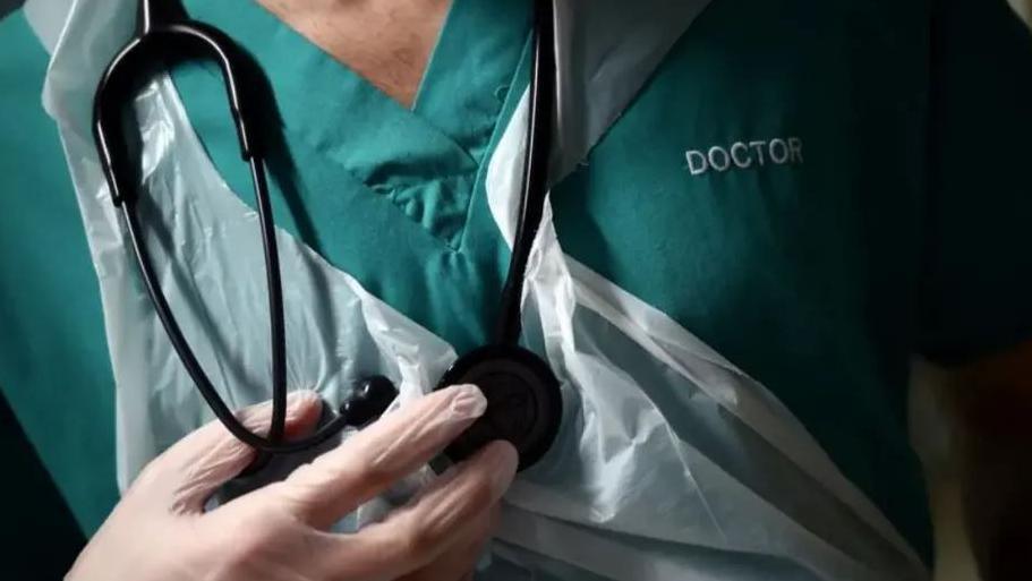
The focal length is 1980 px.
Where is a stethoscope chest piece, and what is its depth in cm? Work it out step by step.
Pixel: (509, 401)
Edge pixels: (482, 347), (537, 460)
Span in pixels = sqrt((537 - 482)^2 + (460 - 347)^2) = 126 px
Real span: about 4.6 cm
Distance = focal length * real span / span in pixels = 1980 * 4.6 / 126 = 72.3 cm
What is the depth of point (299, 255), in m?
0.741
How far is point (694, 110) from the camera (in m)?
0.730
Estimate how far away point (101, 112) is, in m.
0.753
